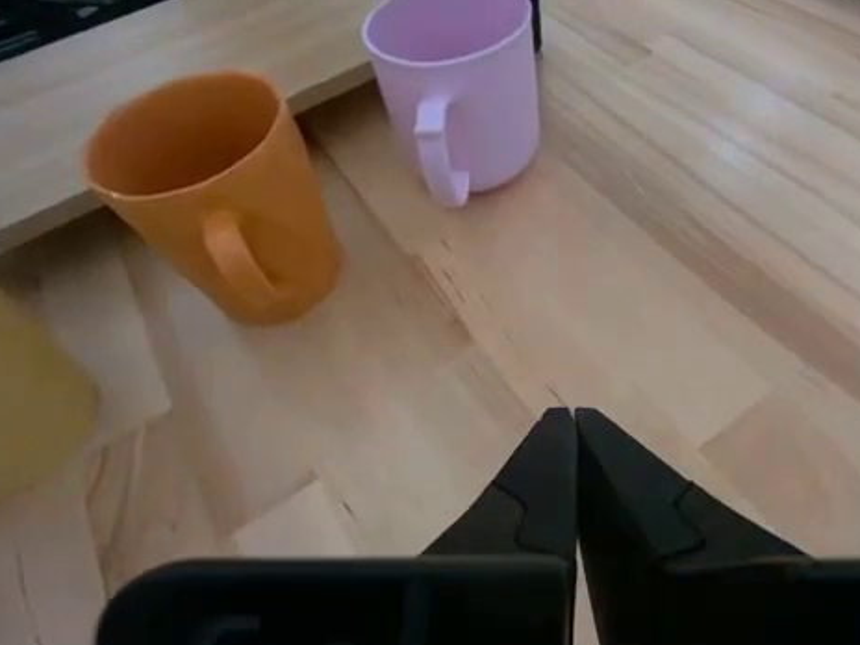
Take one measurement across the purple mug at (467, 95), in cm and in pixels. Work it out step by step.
Real size ~ 8.2 cm
Opposite edges: (383, 101), (539, 90)
Size in pixels = sqrt((539 - 383)**2 + (101 - 90)**2) = 156 px
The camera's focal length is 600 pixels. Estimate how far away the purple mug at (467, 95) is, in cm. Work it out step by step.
Depth = focal length * real size / size in pixels = 600 * 8.2 / 156 = 31.5 cm
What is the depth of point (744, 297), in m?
0.30
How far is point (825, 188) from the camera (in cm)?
33.4
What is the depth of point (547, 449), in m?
0.09
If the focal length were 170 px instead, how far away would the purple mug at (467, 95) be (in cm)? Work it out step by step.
Depth = focal length * real size / size in pixels = 170 * 8.2 / 156 = 8.9 cm
